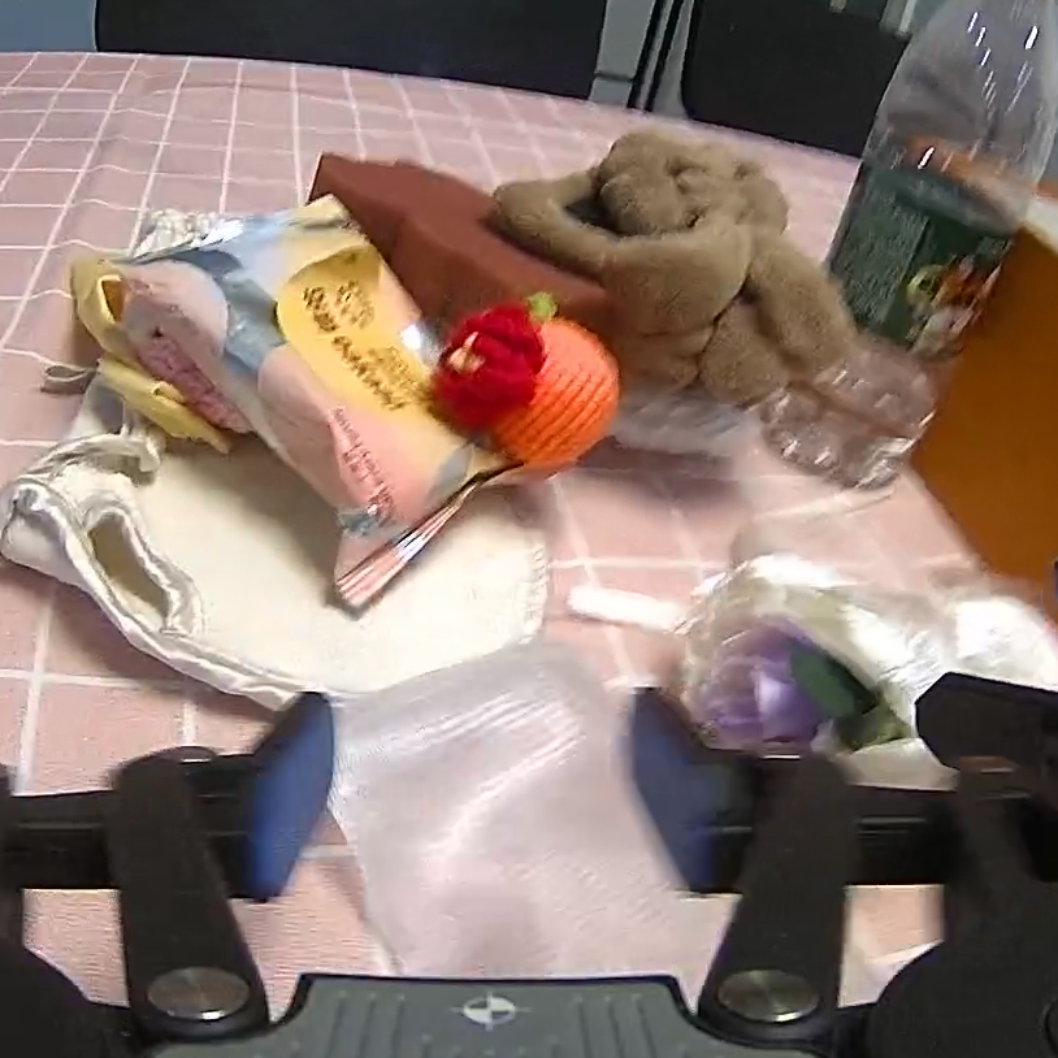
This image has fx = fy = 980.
### Looking at this photo, what's the depth of the plush toy at (521,378)?
1. 562 millimetres
2. 272 millimetres
2.

### open gripper how much for the plush toy at (521,378)?
1. 54 millimetres
2. 25 millimetres
1.

